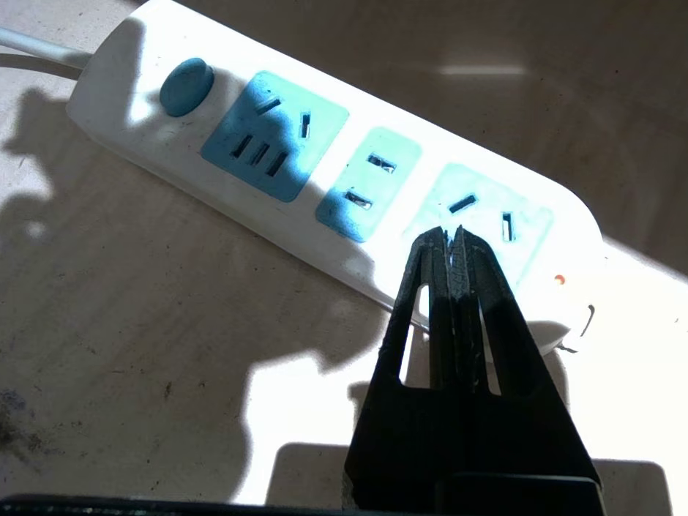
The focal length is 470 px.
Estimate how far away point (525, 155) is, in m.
0.143
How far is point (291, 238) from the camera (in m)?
0.119
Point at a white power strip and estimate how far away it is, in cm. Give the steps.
Position in the image: (334, 173)
Edges: (304, 260), (380, 100)
Apparent size = sqrt((380 - 304)^2 + (260 - 100)^2) = 177 px
True size: about 4.8 cm
Distance from the camera = focal length * true size / apparent size = 470 * 4.8 / 177 = 12.7 cm
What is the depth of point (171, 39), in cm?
13.8
